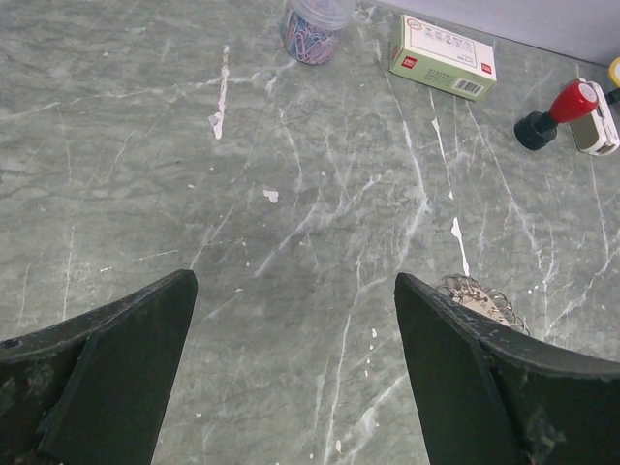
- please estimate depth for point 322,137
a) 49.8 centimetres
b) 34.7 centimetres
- b
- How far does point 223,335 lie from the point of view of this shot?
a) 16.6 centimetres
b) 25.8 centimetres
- b
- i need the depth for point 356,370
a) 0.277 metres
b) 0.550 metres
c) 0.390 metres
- a
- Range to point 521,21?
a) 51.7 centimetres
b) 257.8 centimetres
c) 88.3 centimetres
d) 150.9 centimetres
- a
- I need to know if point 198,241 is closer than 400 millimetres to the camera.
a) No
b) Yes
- b
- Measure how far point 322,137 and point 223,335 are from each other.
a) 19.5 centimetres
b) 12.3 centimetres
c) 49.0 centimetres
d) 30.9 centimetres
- a
